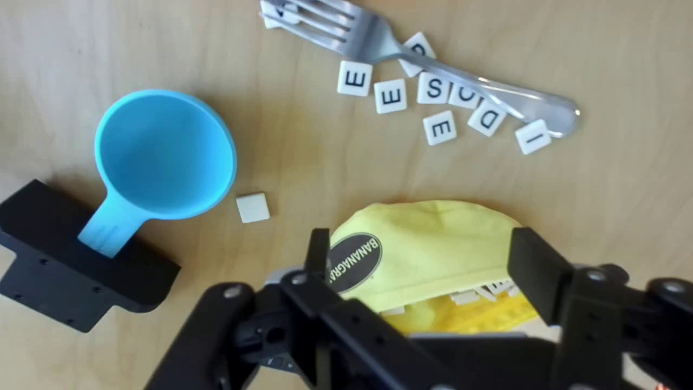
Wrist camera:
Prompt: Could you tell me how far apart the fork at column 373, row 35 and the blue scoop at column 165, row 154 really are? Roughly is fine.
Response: 14 centimeters

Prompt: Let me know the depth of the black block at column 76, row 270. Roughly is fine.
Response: 22 centimeters

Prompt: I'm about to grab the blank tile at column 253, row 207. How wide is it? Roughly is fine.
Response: 2 centimeters

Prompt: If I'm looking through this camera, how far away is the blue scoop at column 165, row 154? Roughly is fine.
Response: 24 centimeters

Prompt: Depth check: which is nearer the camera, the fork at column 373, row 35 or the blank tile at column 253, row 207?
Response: the fork

